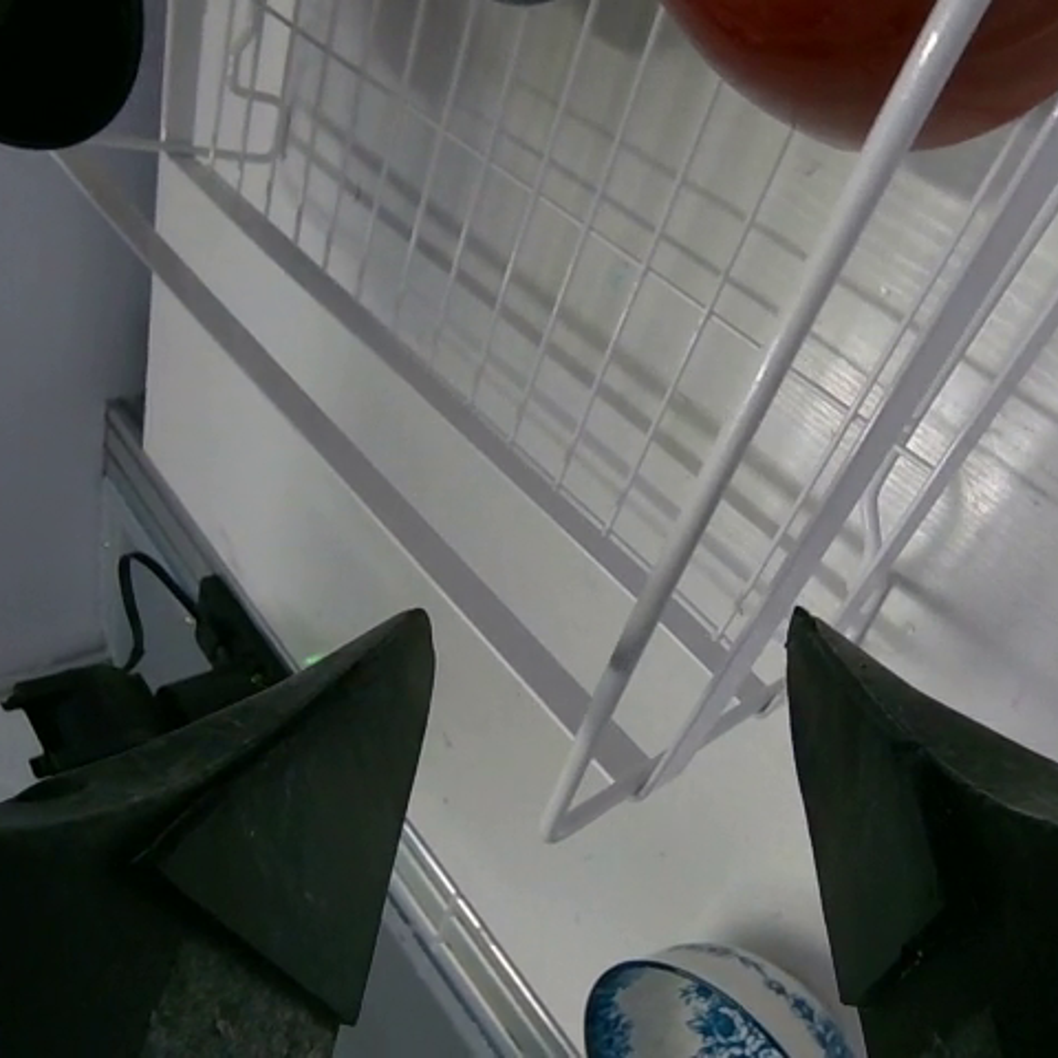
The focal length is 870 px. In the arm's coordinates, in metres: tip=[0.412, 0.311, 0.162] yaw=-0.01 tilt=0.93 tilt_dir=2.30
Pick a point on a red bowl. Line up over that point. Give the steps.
Red bowl: at (818, 65)
Where the gripper would land: (622, 625)
Error right in the image ≈ 0.002 m
Error up in the image ≈ 0.099 m
Image right, in the arm's axes = (cos(yaw), sin(yaw)) = (cos(-0.01), sin(-0.01)) = (1.000, -0.010)
Image up, in the arm's axes = (-sin(yaw), cos(yaw)) = (0.010, 1.000)
Move = error right · image right + error up · image up = 0.002 · (1.000, -0.010) + 0.099 · (0.010, 1.000) = (0.003, 0.099) m
Target = tip + move = (0.412, 0.311) + (0.003, 0.099) = (0.415, 0.410) m
Length of the move = √(0.003² + 0.099²) = 0.099 m
Already lined up (within 0.02 m)? 0.099 ≥ 0.02, so no
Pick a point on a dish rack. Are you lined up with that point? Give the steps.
Dish rack: at (598, 236)
Where the gripper would land: (622, 625)
Error right in the image ≈ -0.140 m
Error up in the image ≈ 0.081 m
Image right, in the arm's axes = (cos(yaw), sin(yaw)) = (cos(-0.01), sin(-0.01)) = (1.000, -0.010)
Image up, in the arm's axes = (-sin(yaw), cos(yaw)) = (0.010, 1.000)
Move = error right · image right + error up · image up = -0.140 · (1.000, -0.010) + 0.081 · (0.010, 1.000) = (-0.139, 0.082) m
Target = tip + move = (0.412, 0.311) + (-0.139, 0.082) = (0.273, 0.393) m
Length of the move = √((-0.139)² + 0.082²) = 0.161 m
Lined up (within 0.02 m)? 0.161 ≥ 0.02, so no
